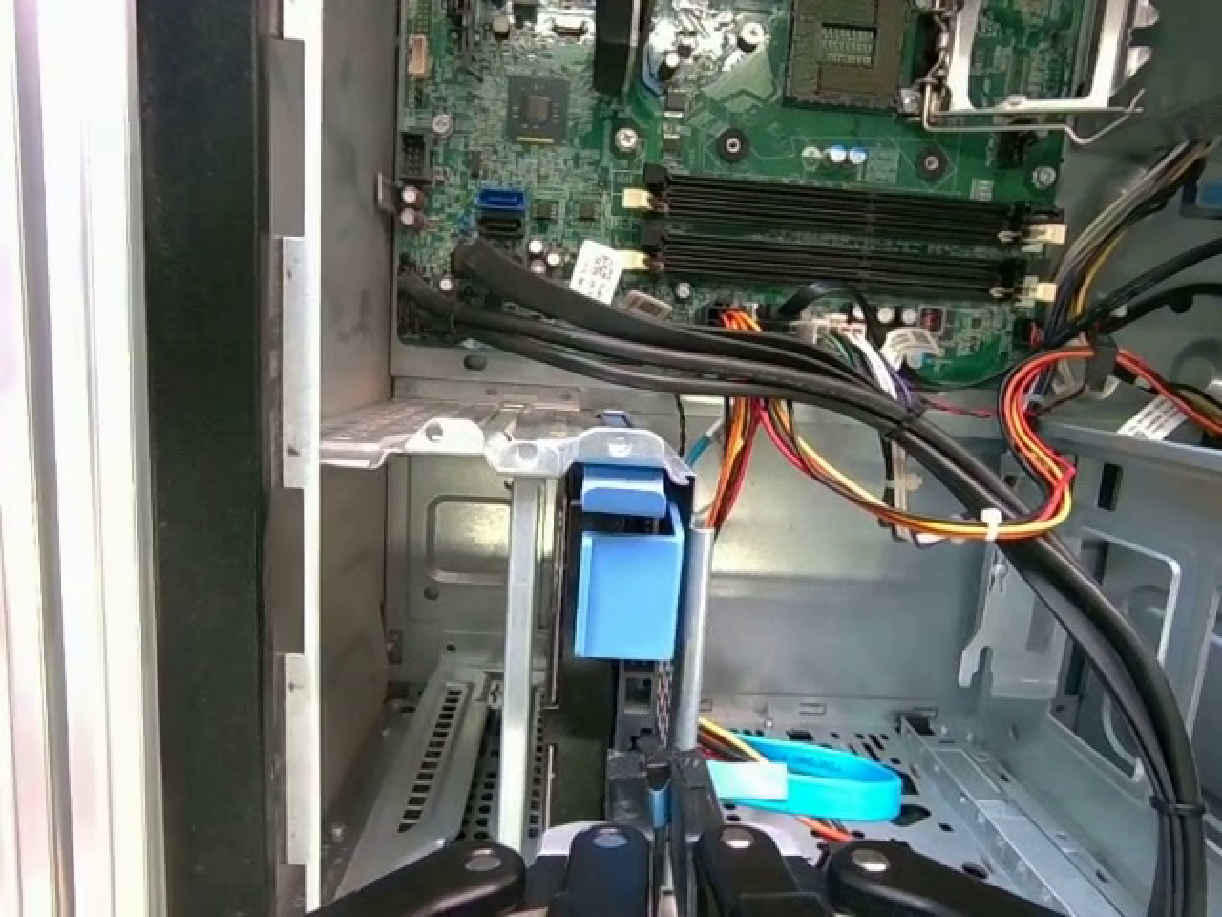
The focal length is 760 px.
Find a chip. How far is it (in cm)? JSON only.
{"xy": [537, 119], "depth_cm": 26.9}
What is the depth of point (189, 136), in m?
0.121
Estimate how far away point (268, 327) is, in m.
0.128
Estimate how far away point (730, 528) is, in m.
0.316
